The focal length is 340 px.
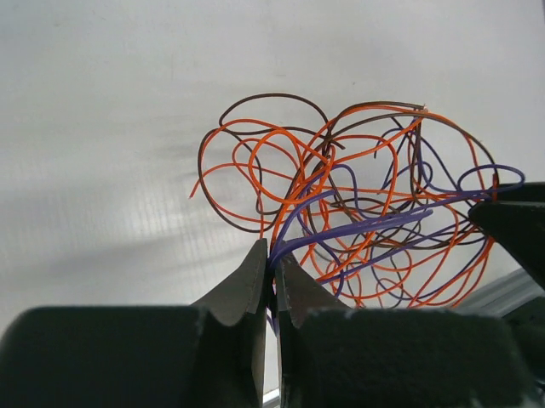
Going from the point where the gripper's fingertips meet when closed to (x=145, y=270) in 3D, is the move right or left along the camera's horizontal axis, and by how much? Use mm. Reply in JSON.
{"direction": "left", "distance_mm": 84}

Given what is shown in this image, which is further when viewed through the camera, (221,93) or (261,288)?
(221,93)

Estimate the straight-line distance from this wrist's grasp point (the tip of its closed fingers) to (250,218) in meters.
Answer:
0.129

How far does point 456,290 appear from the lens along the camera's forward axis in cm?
37.8

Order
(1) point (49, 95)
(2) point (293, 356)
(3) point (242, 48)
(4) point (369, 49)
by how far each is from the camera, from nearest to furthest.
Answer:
(2) point (293, 356)
(1) point (49, 95)
(3) point (242, 48)
(4) point (369, 49)

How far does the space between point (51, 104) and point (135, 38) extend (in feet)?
0.255

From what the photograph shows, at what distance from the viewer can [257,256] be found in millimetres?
120

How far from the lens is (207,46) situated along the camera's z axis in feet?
0.885

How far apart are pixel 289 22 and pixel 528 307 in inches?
18.46

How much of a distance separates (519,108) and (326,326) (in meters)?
0.577

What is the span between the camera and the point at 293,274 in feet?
0.332

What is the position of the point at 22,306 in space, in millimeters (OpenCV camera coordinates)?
(-151, 59, 212)

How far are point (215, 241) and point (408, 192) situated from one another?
0.699ft

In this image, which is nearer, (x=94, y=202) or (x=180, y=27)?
(x=94, y=202)

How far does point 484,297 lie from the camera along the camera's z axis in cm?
40.4

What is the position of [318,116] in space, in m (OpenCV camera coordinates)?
(0.052, -0.091, 0.310)

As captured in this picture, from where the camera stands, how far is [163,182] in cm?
25.0

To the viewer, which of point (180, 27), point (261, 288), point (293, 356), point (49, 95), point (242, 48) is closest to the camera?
point (293, 356)

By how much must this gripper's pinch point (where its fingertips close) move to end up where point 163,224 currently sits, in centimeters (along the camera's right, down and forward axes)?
(-7.2, -0.8, 10.0)

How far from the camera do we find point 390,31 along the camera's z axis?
1.167 ft

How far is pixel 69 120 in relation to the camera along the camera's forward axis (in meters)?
0.227

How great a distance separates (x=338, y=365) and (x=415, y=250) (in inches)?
13.85

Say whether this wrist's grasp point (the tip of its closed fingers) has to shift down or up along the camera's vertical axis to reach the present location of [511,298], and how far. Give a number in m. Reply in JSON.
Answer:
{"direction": "down", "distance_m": 0.096}

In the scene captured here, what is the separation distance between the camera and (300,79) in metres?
0.304

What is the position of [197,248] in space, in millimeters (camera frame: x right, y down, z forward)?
(-51, 28, 259)

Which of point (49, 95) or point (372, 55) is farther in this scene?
point (372, 55)

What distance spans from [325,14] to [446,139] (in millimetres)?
199
